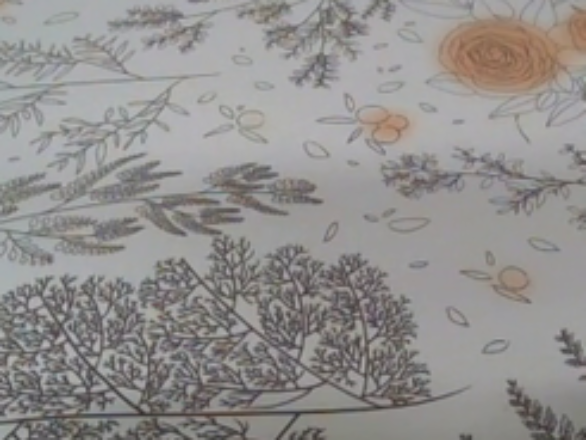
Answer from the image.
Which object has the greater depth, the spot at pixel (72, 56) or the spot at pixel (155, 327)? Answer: The spot at pixel (72, 56) is the farther one.
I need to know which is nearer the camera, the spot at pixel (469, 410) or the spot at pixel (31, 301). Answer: The spot at pixel (469, 410).
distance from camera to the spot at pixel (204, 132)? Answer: Around 24.4 centimeters.
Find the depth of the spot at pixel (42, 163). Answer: It's about 24.0 centimeters away.
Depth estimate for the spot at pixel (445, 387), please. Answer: 18.2 centimeters or so.
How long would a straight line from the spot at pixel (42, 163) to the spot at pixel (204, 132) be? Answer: Approximately 4.7 centimeters.
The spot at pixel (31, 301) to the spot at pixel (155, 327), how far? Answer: That's roughly 3.3 centimeters.
